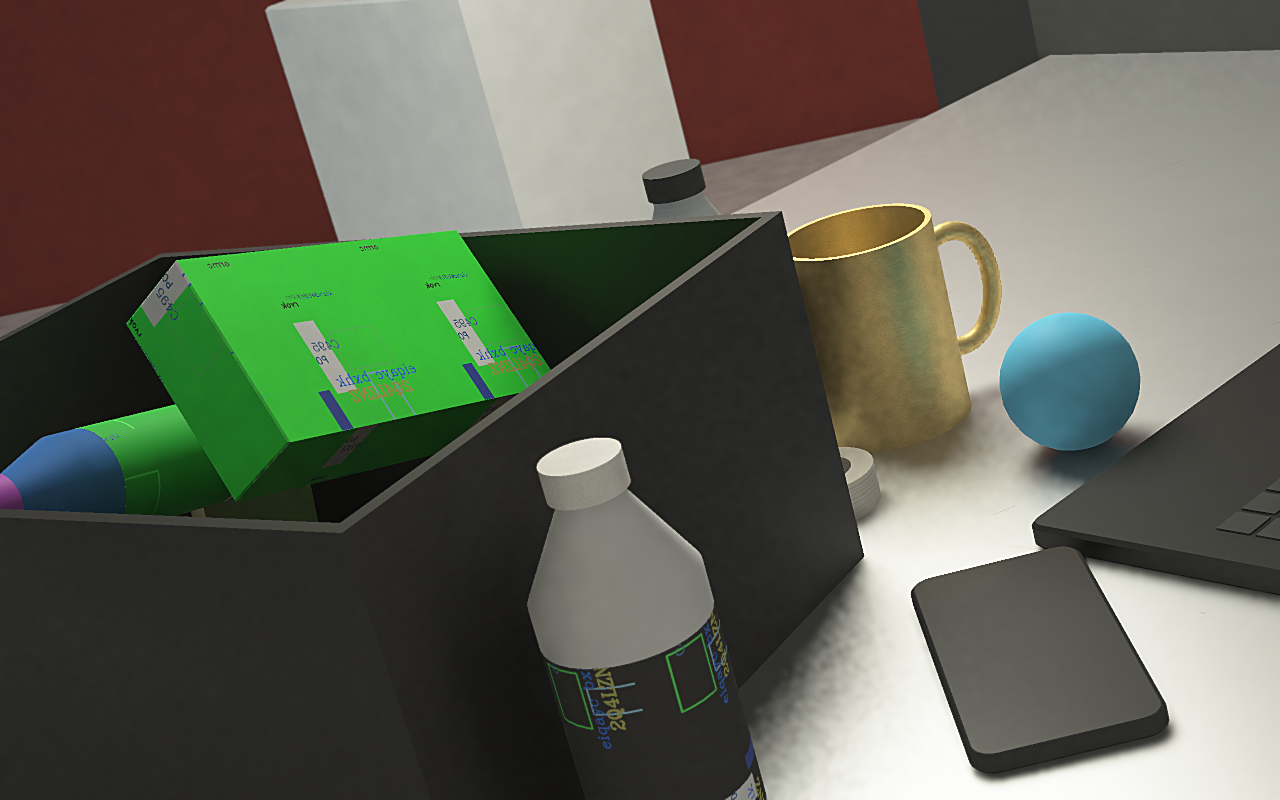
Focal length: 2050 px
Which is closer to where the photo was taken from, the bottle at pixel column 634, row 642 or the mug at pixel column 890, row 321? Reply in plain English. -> The bottle.
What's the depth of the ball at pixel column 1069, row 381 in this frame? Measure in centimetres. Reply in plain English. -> It's 95.8 centimetres away.
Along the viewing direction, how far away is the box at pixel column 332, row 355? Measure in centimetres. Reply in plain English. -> About 86.0 centimetres.
